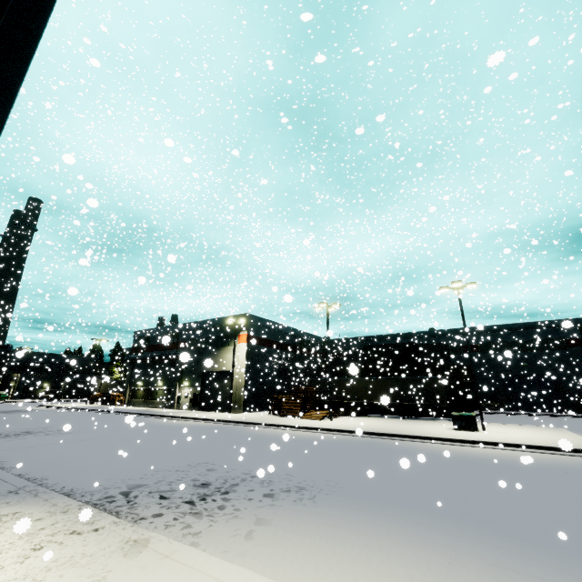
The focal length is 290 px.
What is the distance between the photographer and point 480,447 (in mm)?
14664

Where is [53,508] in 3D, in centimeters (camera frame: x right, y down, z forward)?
(-510, 467, 624)

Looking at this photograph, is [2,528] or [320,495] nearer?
[2,528]

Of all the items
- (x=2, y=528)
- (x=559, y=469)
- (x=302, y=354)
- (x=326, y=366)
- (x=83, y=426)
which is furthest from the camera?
(x=326, y=366)

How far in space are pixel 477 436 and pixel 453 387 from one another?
52.8ft

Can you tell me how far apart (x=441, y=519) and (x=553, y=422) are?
29.9 m

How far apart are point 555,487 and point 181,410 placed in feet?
110

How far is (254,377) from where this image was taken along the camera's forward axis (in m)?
33.7

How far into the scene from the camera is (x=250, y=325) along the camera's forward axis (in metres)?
34.3

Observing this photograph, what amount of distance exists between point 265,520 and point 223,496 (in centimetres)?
196

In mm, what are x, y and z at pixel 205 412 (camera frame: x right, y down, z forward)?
(-9316, 13161, 31547)

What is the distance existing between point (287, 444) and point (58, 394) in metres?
69.0

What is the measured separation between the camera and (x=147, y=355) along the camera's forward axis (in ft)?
134

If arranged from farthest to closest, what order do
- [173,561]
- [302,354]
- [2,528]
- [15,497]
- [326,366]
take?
[326,366]
[302,354]
[15,497]
[2,528]
[173,561]

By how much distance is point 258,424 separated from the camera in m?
22.2

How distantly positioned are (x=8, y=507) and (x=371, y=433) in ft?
54.2

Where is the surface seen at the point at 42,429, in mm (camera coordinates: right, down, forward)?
(-16907, 9427, 19781)

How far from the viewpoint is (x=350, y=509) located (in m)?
6.99

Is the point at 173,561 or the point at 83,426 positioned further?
the point at 83,426

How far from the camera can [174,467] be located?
34.6 ft

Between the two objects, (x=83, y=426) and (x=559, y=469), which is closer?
(x=559, y=469)

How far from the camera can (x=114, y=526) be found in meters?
5.37

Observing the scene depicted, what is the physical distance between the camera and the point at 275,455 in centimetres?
1270
